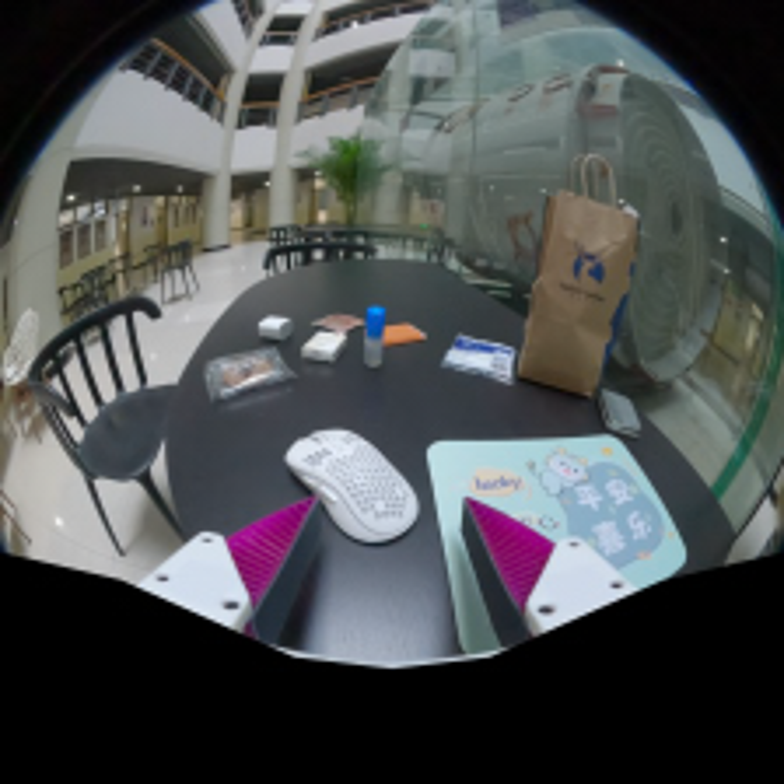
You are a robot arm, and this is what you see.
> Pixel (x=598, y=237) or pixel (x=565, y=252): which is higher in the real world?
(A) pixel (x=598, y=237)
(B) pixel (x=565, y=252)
A
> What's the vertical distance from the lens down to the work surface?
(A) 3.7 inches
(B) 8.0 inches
B
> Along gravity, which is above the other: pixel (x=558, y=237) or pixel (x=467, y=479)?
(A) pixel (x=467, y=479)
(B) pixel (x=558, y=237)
B
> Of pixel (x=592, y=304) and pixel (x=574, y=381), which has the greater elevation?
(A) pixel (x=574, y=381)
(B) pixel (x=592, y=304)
B
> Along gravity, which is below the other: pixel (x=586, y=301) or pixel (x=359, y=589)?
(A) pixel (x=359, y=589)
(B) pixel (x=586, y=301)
A
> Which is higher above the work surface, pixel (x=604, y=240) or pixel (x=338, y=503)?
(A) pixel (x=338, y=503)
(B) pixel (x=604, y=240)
B
